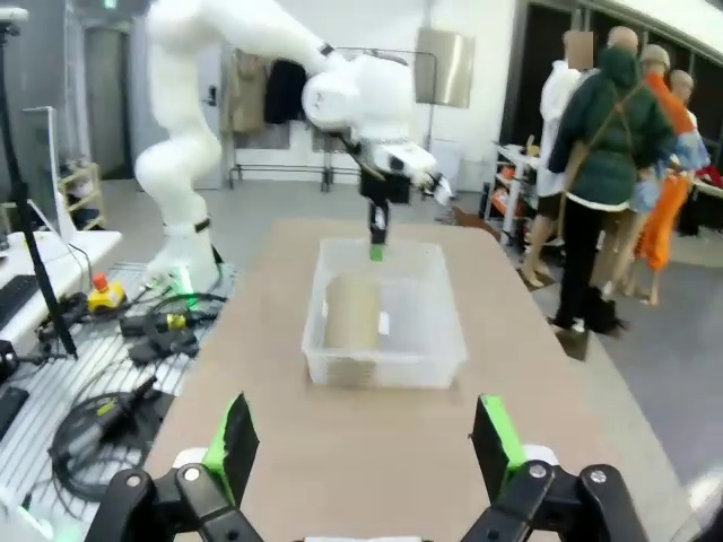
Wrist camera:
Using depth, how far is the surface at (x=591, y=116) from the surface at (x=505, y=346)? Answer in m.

~1.435 m.

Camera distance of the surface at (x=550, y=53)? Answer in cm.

~335.7 cm.

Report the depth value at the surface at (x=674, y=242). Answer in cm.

~346.1 cm.

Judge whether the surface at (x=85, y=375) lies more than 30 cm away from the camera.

Yes.

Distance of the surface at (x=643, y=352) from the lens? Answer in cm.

~195.3 cm.

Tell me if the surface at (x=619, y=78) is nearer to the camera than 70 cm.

No.

